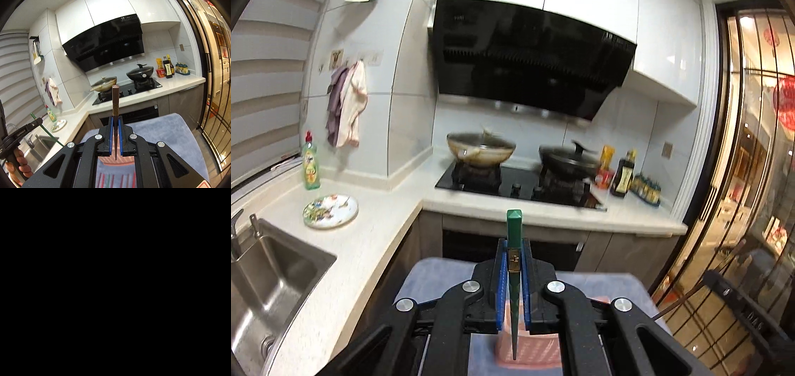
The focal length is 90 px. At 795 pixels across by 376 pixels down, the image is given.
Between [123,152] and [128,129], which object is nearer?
[123,152]

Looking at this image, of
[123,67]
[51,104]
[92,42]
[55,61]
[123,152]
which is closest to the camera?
[123,152]

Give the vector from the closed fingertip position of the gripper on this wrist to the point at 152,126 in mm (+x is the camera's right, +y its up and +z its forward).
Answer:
(210, -136, 344)

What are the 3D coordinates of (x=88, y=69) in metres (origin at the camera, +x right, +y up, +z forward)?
(-0.394, 0.408, 1.213)

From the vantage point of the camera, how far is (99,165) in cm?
34.0

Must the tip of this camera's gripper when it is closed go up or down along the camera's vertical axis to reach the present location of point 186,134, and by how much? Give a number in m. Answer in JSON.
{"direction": "down", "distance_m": 0.146}

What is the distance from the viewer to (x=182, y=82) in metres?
0.714

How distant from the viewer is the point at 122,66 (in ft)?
4.042

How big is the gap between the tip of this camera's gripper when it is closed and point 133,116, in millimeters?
755

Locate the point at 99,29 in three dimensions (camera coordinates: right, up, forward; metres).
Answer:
(-0.176, 0.698, 0.717)

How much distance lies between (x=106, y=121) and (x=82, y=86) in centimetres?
60.2

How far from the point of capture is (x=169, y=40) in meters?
0.973

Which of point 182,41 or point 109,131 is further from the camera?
point 182,41

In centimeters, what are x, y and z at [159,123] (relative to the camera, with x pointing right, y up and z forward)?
(25.6, -15.6, 47.3)

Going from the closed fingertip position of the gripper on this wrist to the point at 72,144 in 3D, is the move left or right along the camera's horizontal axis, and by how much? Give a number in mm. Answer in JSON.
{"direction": "left", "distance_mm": 36}

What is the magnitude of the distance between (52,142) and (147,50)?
4.965ft

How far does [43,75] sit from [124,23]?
1.068 meters

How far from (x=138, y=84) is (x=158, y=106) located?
14.04 inches

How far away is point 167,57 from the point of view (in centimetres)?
94.3

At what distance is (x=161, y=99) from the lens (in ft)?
2.445

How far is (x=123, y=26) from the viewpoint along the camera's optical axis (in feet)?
2.285

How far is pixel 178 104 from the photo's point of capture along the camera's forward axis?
2.444 feet

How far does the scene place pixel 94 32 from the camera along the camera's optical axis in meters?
0.742

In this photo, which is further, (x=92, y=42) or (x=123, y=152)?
(x=92, y=42)

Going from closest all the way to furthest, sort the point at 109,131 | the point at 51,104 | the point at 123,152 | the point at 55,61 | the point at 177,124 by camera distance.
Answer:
the point at 123,152
the point at 109,131
the point at 177,124
the point at 55,61
the point at 51,104

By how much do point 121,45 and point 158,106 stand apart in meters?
0.825

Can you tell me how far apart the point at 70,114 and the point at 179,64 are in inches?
59.87
